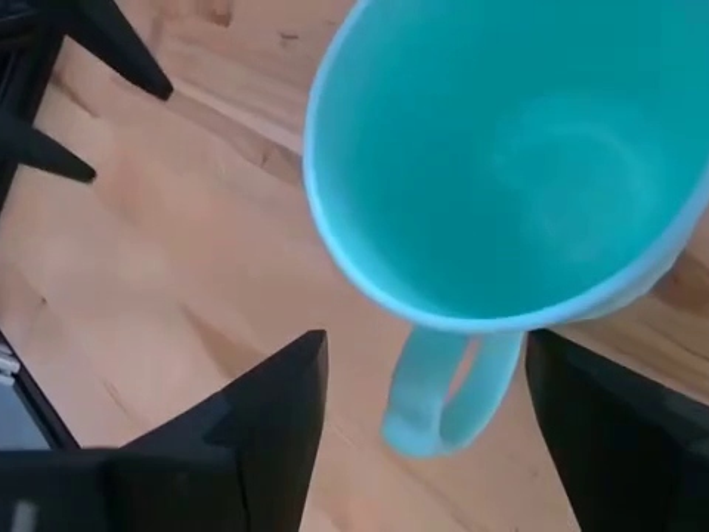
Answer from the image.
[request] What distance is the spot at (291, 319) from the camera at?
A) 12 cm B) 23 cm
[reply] B
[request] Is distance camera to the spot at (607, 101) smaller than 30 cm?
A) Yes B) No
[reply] A
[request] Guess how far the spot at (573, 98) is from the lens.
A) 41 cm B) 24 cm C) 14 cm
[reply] C
